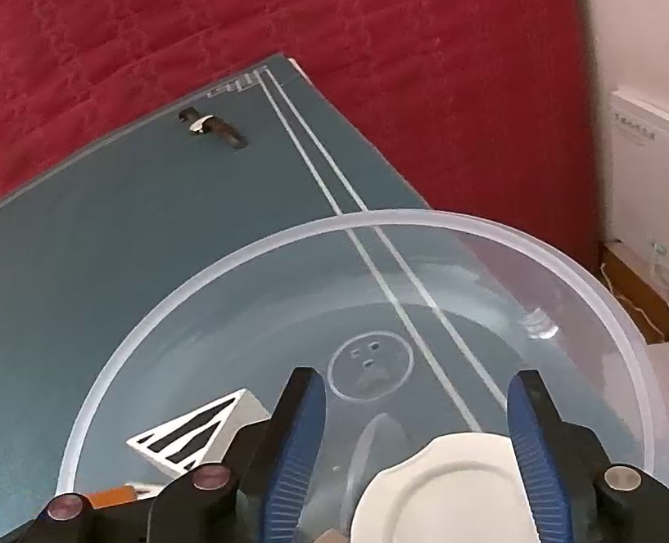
**Estimate the camera's range to the spot at pixel 574,139. Answer in centimeters. Reply in plain English.**
Close to 85.4cm.

**I'd like to know the distance between the spot at pixel 115,533 and the spot at pixel 621,419. Answer in centimeters. Reply in plain English.**
I'd say 14.5cm.

**Quick one: the spot at pixel 115,533 nearer the lens than the spot at pixel 621,419?**
yes

**Which is further into the scene, the spot at pixel 650,495 or the spot at pixel 148,212? Reply in plain English.**
I think the spot at pixel 148,212.

**As seen in the photo, which lies farther from the camera: the spot at pixel 174,112 or the spot at pixel 84,509? Reply in plain English.**
Probably the spot at pixel 174,112.

**How far is it from the spot at pixel 174,112 over to the spot at pixel 650,495 in centimeters? Reply in plain English.**
The distance is about 65.3cm.

